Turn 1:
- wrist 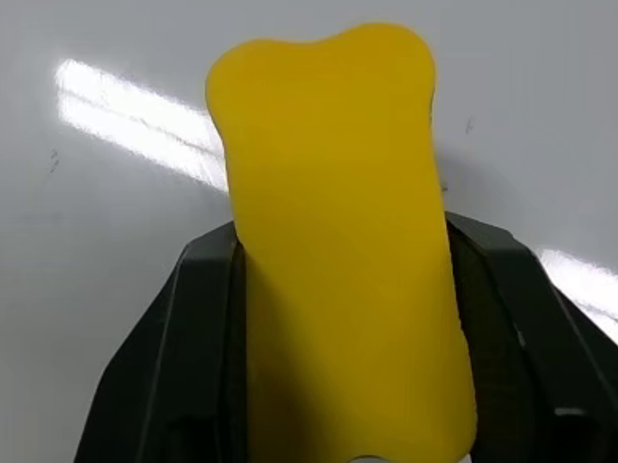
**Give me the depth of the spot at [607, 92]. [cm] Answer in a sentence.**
It's about 14.1 cm away.

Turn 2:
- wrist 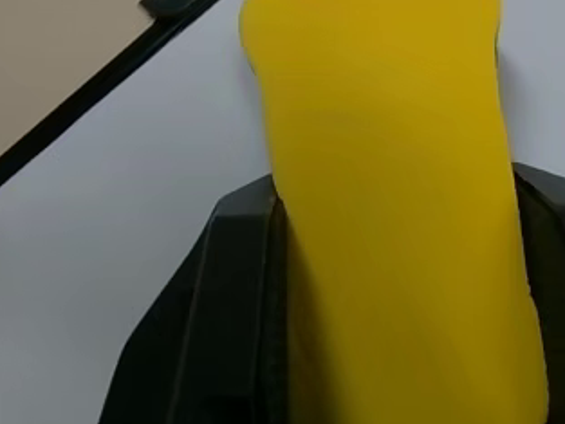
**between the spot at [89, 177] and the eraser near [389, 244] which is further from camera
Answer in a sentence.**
It would be the spot at [89, 177].

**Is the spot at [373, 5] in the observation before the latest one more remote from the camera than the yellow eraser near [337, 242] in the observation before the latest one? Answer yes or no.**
yes

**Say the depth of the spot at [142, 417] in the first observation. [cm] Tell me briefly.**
Roughly 6.2 cm.

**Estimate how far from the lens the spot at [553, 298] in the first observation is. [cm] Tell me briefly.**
Estimated at 7.4 cm.

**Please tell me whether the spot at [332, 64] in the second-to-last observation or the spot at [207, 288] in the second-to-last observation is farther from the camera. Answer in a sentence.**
The spot at [332, 64] in the second-to-last observation sits farther back.

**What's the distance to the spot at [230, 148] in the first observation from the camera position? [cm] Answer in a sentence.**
The spot at [230, 148] in the first observation sits about 9.3 cm away.

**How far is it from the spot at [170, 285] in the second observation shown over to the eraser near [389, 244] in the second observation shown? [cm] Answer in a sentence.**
That's roughly 2.6 cm.

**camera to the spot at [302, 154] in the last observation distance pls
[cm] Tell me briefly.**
Around 9.1 cm.

